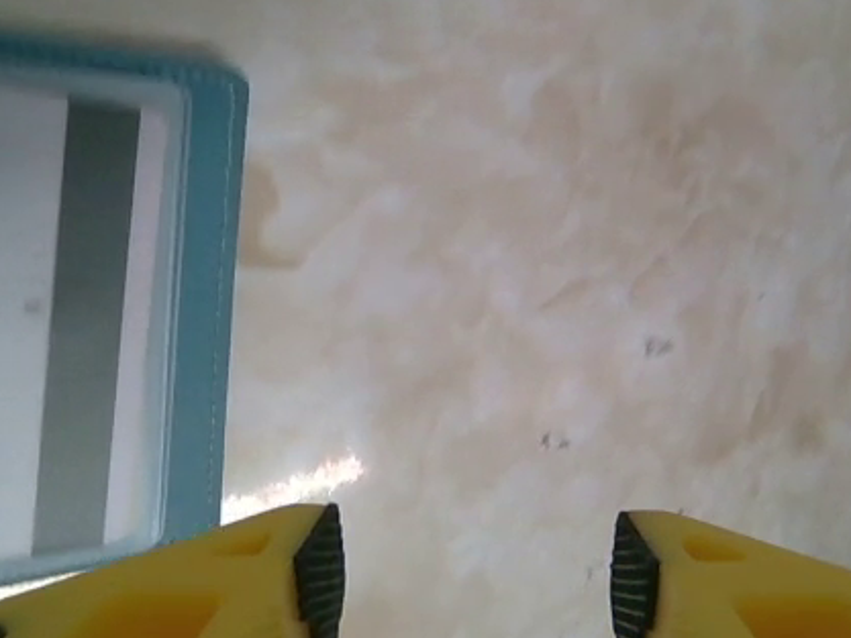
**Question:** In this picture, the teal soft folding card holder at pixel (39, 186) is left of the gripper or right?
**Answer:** To reach the teal soft folding card holder at pixel (39, 186), the hand has to go left.

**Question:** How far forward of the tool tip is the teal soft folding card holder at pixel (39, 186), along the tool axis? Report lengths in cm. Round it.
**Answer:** Projected onto the approach axis, the distance from the fingertips to the teal soft folding card holder at pixel (39, 186) comes to 7 cm.

